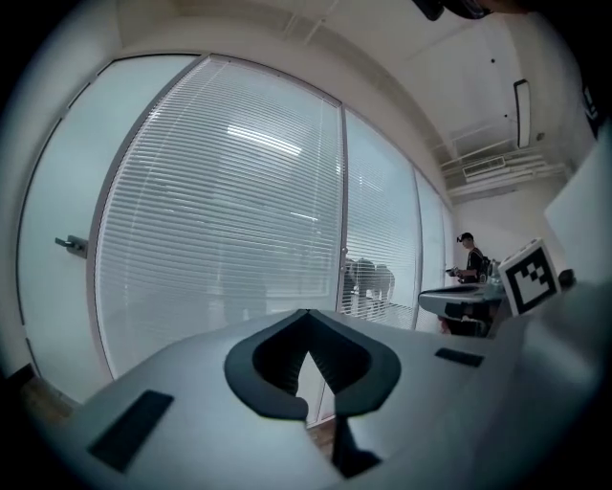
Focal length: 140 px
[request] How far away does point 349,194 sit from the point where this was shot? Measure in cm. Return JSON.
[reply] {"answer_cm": 77.1}
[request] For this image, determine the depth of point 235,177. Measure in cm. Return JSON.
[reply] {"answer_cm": 49.9}
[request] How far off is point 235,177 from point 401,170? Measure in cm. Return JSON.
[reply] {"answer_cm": 136.8}
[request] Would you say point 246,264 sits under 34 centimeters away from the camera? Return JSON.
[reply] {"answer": false}
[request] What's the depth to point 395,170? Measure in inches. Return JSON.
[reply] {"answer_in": 41.7}
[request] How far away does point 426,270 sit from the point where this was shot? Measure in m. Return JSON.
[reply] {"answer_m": 1.182}
